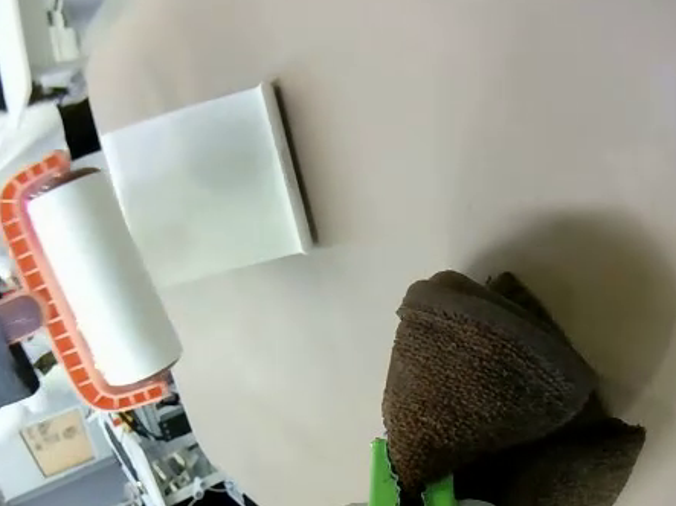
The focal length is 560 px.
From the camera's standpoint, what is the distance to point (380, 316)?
31.0 cm

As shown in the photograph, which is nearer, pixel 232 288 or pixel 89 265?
pixel 89 265

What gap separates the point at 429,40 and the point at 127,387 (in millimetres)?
199

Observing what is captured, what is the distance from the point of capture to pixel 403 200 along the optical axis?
26.8 centimetres

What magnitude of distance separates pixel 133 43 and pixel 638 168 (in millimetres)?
472

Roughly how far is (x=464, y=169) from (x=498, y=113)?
3.1 centimetres

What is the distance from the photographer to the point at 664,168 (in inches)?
6.29

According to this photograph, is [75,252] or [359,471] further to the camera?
[359,471]

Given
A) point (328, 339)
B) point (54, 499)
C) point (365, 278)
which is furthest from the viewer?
point (54, 499)

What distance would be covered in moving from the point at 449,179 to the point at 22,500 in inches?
213.71

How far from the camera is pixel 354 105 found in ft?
0.90

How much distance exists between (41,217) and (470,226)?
0.18m

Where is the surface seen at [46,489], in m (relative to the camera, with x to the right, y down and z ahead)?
(-2.692, 2.153, 4.321)

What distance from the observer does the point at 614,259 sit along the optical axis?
7.27 inches

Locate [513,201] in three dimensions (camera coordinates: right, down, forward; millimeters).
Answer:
(70, -21, 216)

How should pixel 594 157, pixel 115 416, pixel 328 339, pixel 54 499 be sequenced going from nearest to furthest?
pixel 594 157, pixel 328 339, pixel 115 416, pixel 54 499

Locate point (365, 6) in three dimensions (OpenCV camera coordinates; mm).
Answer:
(14, -116, 245)

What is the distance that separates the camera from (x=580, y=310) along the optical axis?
7.94 inches

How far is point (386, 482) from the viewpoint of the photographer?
11.9cm

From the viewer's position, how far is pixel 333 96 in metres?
0.28

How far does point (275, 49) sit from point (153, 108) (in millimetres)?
227

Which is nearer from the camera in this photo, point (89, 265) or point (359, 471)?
point (89, 265)

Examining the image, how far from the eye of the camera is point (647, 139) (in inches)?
6.37
